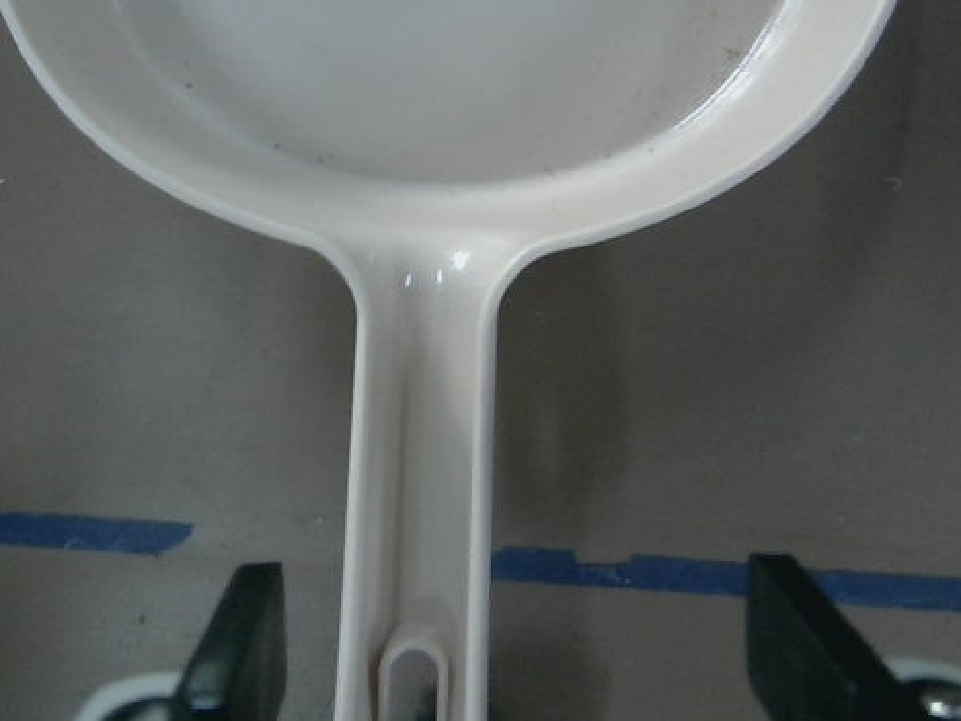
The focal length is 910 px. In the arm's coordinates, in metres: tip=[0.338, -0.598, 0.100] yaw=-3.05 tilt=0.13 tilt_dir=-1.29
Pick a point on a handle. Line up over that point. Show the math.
Handle: at (414, 624)
Spot straight below the gripper: (494, 469)
Offset right in the image ≈ -0.018 m
Offset up in the image ≈ -0.013 m
Image right, in the arm's axes = (cos(yaw), sin(yaw)) = (cos(-3.05), sin(-3.05)) = (-0.996, -0.091)
Image up, in the arm's axes = (-sin(yaw), cos(yaw)) = (0.091, -0.996)
Move = offset right * image right + offset up * image up = -0.018 * (-0.996, -0.091) + (-0.013) * (0.091, -0.996) = (0.017, 0.015) m
Goal = tip + move = (0.338, -0.598) + (0.017, 0.015) = (0.355, -0.583) m
Distance to move = sqrt(0.017^2 + 0.015^2) = 0.023 m
Lined up already (within 0.02 m)? 0.023 >= 0.02, so no
